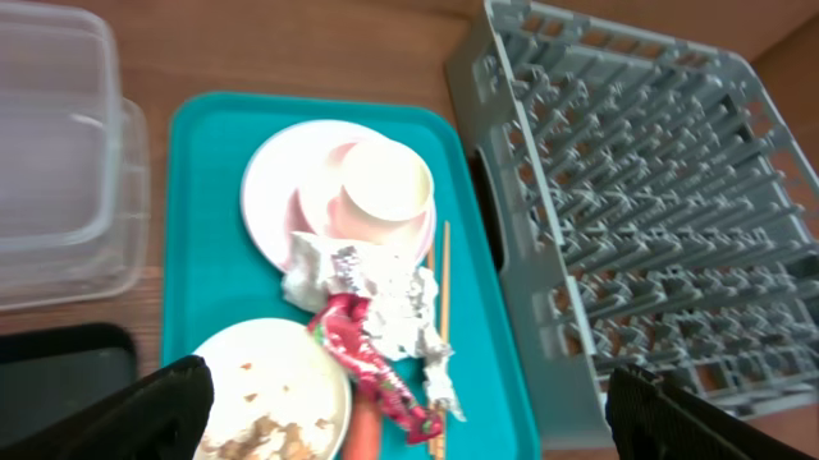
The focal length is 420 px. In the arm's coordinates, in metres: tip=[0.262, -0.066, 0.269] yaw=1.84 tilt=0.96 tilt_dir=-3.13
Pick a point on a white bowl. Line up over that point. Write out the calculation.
White bowl: at (271, 344)
Where the gripper would land: (291, 415)
Gap right in the picture ≈ -0.020 m
Gap up in the picture ≈ 0.051 m
Picture right, in the arm's axes = (cos(yaw), sin(yaw)) = (cos(1.84), sin(1.84)) = (-0.266, 0.964)
Picture up, in the arm's axes = (-sin(yaw), cos(yaw)) = (-0.964, -0.266)
Move = gap right * picture right + gap up * picture up = -0.020 * (-0.266, 0.964) + 0.051 * (-0.964, -0.266) = (-0.044, -0.033) m
Target = tip + move = (0.262, -0.066) + (-0.044, -0.033) = (0.218, -0.099) m
Length of the move = sqrt((-0.044)^2 + (-0.033)^2) = 0.055 m
Lined up to begin with (within 0.02 m)? 0.055 >= 0.02, so no
